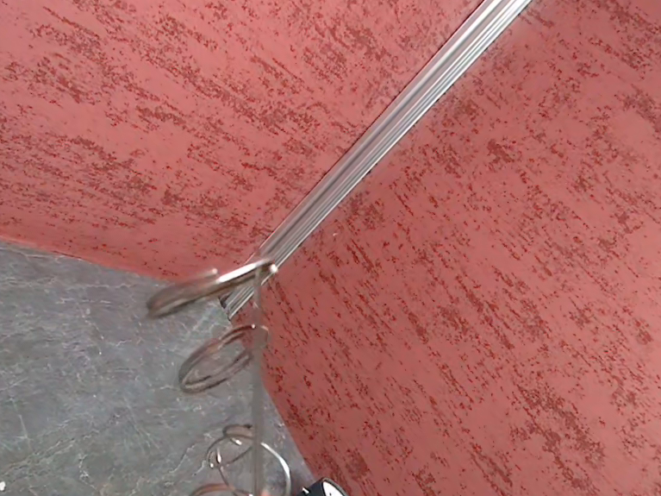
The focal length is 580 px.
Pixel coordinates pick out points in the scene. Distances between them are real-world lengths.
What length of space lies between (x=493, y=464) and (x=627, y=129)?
417 mm

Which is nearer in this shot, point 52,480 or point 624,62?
point 52,480

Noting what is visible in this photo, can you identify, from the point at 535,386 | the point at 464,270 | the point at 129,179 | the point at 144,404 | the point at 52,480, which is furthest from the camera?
the point at 464,270

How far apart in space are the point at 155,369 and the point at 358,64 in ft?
1.47

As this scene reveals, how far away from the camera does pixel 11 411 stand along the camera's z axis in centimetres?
47.2

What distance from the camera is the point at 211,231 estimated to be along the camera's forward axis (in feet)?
2.81

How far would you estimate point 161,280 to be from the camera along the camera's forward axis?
2.732ft

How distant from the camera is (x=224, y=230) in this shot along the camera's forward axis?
0.88m

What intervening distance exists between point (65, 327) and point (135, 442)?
0.14m

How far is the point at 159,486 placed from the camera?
549 millimetres

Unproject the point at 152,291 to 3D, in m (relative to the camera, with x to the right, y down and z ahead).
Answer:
(-0.252, 0.059, 0.791)

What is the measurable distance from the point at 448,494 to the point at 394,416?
0.12 metres

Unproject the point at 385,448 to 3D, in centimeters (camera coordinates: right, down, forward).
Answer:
(7.4, 27.1, 82.9)

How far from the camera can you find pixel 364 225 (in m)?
0.92

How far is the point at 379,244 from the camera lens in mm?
898

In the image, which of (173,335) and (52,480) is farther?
(173,335)

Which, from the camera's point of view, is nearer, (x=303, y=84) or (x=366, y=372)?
(x=303, y=84)

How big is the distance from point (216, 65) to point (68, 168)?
0.20 metres

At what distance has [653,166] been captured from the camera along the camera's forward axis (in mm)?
749

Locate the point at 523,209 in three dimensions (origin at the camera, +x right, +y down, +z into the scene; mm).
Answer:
(245, -43, 809)

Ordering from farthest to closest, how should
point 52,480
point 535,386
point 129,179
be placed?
point 535,386, point 129,179, point 52,480

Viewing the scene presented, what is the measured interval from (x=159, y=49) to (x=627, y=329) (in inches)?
23.74

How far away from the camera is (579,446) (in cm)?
71.8
